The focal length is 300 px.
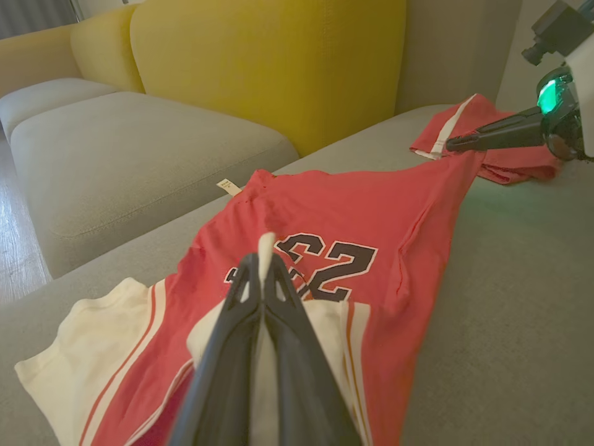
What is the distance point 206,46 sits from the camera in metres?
0.875

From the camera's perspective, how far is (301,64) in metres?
0.668

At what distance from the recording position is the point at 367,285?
25.7cm

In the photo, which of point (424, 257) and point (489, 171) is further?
point (489, 171)

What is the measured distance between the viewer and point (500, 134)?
309mm

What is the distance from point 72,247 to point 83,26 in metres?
1.999

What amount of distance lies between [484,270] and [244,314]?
0.905 ft

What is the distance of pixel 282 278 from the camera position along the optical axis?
0.090 meters

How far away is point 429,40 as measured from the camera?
0.770 meters

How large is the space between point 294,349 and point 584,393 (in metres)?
0.253

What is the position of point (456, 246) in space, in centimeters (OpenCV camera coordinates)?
(15.3, 2.3, 30.8)

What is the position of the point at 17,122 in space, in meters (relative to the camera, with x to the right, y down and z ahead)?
(-1.260, -0.462, 1.213)

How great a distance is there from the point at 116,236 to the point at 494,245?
0.523 meters

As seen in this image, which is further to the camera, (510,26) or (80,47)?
(80,47)

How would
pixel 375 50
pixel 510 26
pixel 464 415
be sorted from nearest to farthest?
pixel 464 415, pixel 375 50, pixel 510 26

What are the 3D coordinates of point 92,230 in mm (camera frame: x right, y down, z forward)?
(-341, 12, 466)

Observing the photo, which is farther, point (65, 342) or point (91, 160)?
point (91, 160)

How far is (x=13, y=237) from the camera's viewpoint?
1.041 metres

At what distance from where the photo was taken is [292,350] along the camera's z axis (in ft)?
0.227

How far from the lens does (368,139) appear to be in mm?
559

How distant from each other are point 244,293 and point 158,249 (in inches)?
11.68

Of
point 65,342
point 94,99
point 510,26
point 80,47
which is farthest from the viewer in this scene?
point 80,47

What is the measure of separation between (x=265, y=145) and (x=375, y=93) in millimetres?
315
